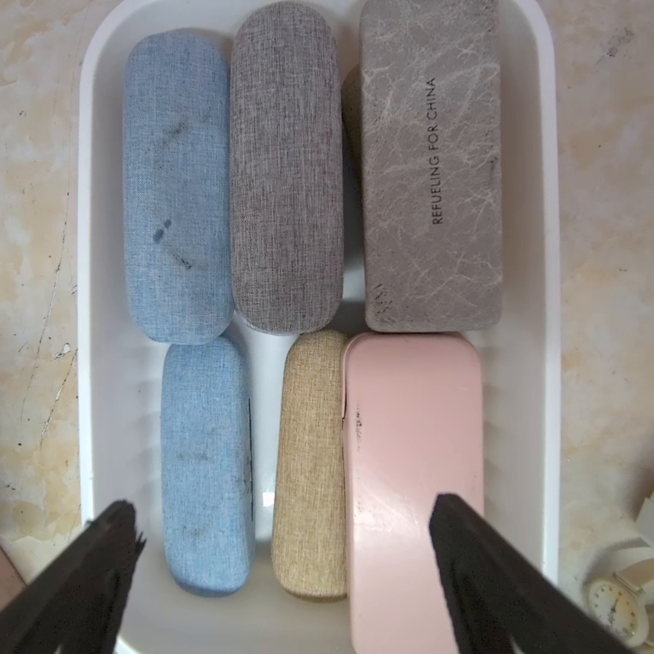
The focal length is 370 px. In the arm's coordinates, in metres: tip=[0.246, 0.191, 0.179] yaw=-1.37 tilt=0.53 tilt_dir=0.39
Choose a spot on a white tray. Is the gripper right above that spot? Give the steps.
White tray: at (261, 621)
Going straight down, the gripper lands at: (304, 424)
Gap right in the image ≈ -0.026 m
Gap up in the image ≈ -0.112 m
Image right, in the arm's axes = (cos(yaw), sin(yaw)) = (cos(-1.37), sin(-1.37)) = (0.199, -0.980)
Image up, in the arm's axes = (-sin(yaw), cos(yaw)) = (0.980, 0.199)
Move = gap right × image right + gap up × image up = -0.026 × (0.199, -0.980) + (-0.112) × (0.980, 0.199) = (-0.115, 0.003) m
Target = tip + move = (0.246, 0.191) + (-0.115, 0.003) = (0.131, 0.194) m
Length of the move = √((-0.115)² + 0.003²) = 0.115 m
Lined up (within 0.02 m)? 0.115 ≥ 0.02, so no
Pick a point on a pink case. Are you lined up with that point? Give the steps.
Pink case: at (410, 377)
Going straight down, the gripper lands at: (304, 424)
Gap right in the image ≈ 0.059 m
Gap up in the image ≈ 0.030 m
Image right, in the arm's axes = (cos(yaw), sin(yaw)) = (cos(-1.37), sin(-1.37)) = (0.199, -0.980)
Image up, in the arm's axes = (-sin(yaw), cos(yaw)) = (0.980, 0.199)
Move = gap right × image right + gap up × image up = 0.059 × (0.199, -0.980) + 0.030 × (0.980, 0.199) = (0.041, -0.052) m
Target = tip + move = (0.246, 0.191) + (0.041, -0.052) = (0.287, 0.139) m
Length of the move = √(0.041² + (-0.052)²) = 0.066 m
Lined up (within 0.02 m)? 0.066 ≥ 0.02, so no
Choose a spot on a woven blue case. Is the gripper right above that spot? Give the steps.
Woven blue case: at (177, 89)
Going straight down, the gripper lands at: (304, 424)
Gap right in the image ≈ -0.070 m
Gap up in the image ≈ 0.181 m
Image right, in the arm's axes = (cos(yaw), sin(yaw)) = (cos(-1.37), sin(-1.37)) = (0.199, -0.980)
Image up, in the arm's axes = (-sin(yaw), cos(yaw)) = (0.980, 0.199)
Move = gap right × image right + gap up × image up = -0.070 × (0.199, -0.980) + 0.181 × (0.980, 0.199) = (0.163, 0.105) m
Target = tip + move = (0.246, 0.191) + (0.163, 0.105) = (0.409, 0.296) m
Length of the move = √(0.163² + 0.105²) = 0.194 m
Lined up (within 0.02 m)? 0.194 ≥ 0.02, so no
